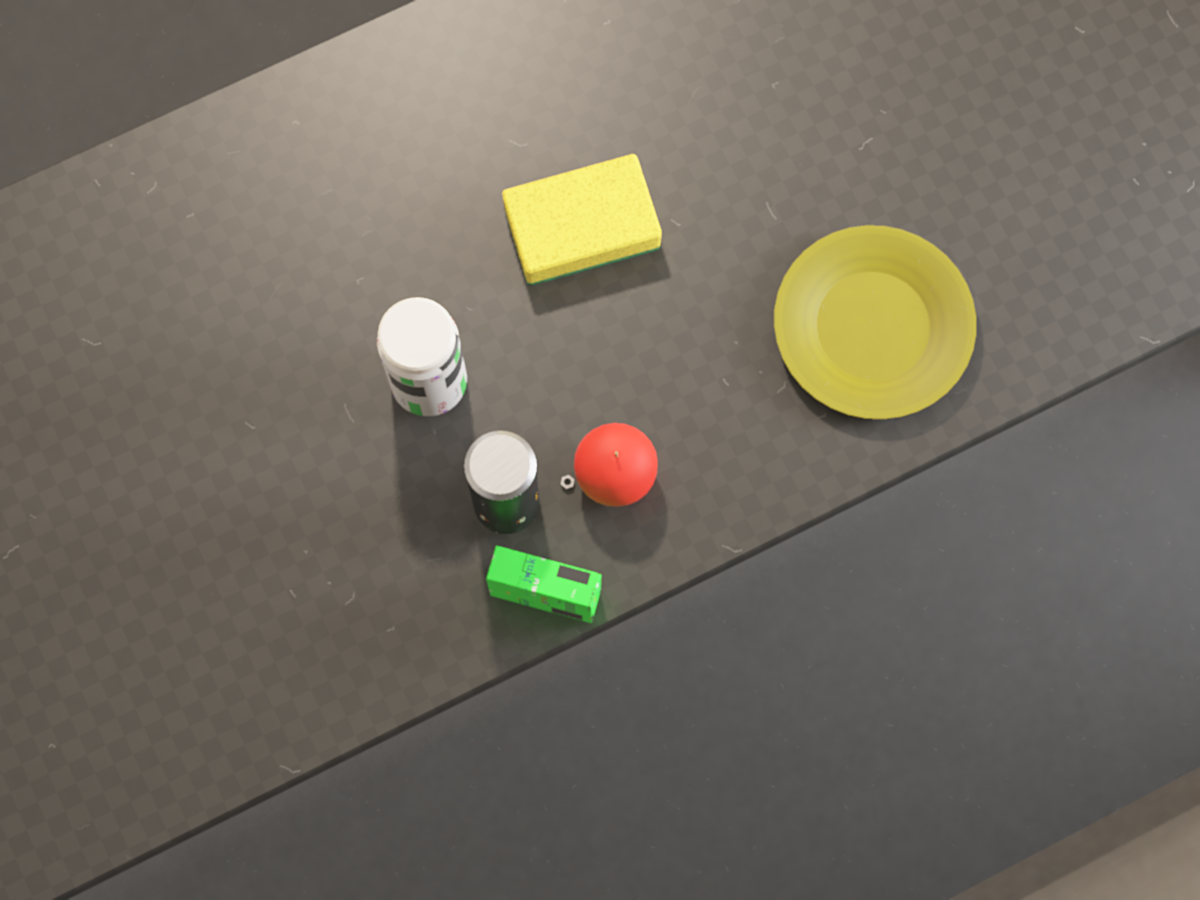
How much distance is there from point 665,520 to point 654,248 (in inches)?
9.02

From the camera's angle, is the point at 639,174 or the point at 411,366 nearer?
the point at 411,366

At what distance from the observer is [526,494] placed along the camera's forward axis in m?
1.54

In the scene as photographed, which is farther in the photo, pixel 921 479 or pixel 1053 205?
pixel 921 479

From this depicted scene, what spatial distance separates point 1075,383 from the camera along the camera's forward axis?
5.535 feet

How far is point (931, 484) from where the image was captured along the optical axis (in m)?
2.63

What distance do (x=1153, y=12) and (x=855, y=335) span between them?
1.291ft

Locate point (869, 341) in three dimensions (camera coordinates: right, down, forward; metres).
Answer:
(0.221, -0.089, 1.690)

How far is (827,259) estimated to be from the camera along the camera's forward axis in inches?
66.85

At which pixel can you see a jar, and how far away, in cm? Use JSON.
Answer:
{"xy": [422, 357], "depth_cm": 154.9}

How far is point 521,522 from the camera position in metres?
1.62

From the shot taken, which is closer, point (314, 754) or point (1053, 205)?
point (314, 754)

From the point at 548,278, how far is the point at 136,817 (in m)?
0.54

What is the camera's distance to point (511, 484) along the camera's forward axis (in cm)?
152.5

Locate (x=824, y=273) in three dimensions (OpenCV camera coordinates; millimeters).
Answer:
(185, -145, 1698)

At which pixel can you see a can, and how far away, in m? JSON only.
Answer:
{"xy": [503, 482], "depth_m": 1.526}

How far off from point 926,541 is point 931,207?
956mm

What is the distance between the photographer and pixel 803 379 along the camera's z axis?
1.67m

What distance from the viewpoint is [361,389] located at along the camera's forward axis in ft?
5.51
